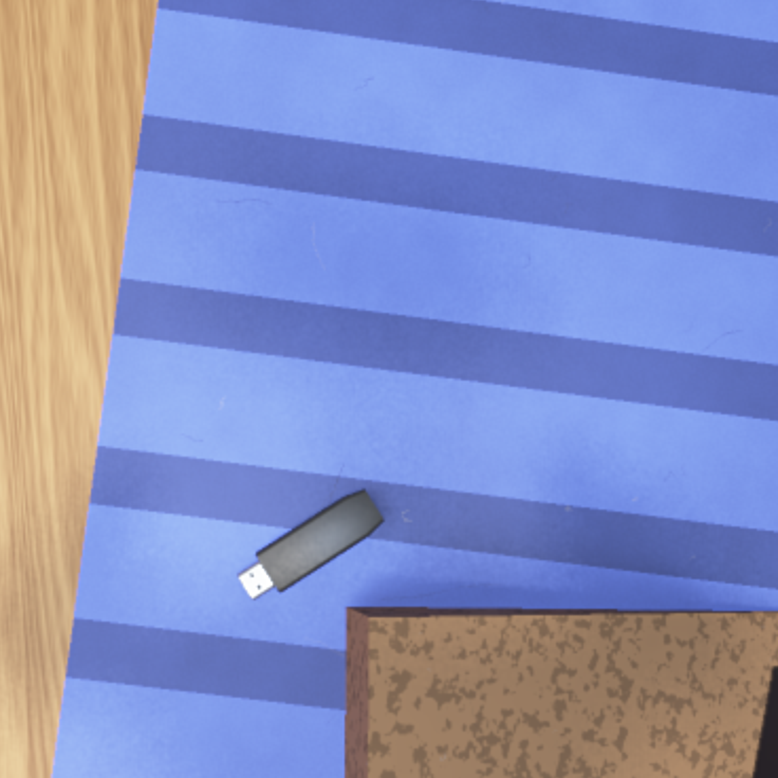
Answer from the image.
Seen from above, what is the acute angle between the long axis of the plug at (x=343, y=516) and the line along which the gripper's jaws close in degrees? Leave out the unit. 32
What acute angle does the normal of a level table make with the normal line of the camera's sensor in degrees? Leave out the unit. 11
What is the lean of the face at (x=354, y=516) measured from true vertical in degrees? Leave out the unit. 88
